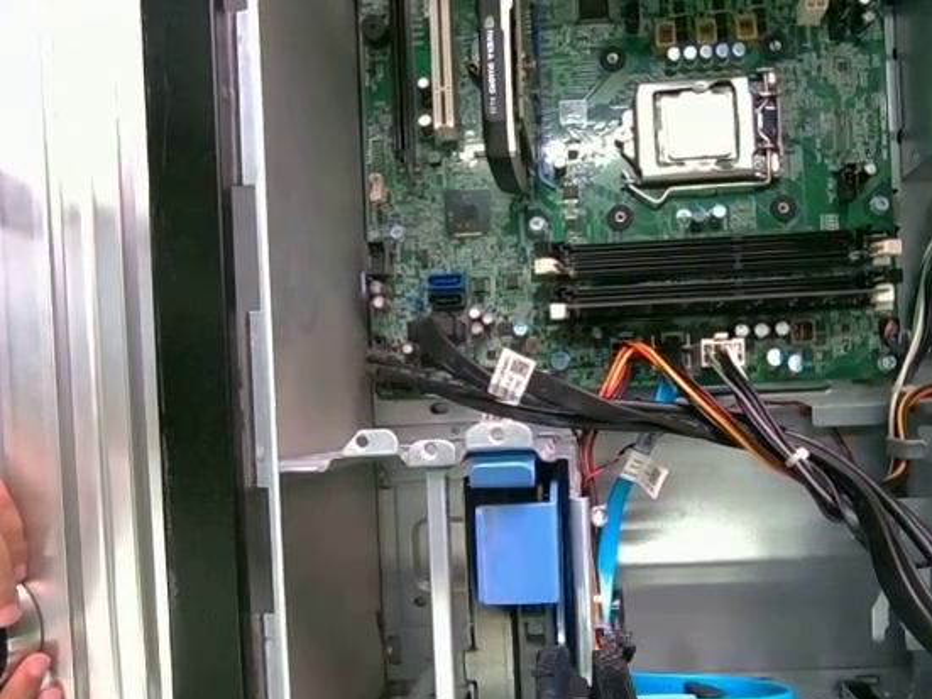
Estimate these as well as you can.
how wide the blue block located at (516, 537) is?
2.2cm.
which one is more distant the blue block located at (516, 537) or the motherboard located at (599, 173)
The motherboard.
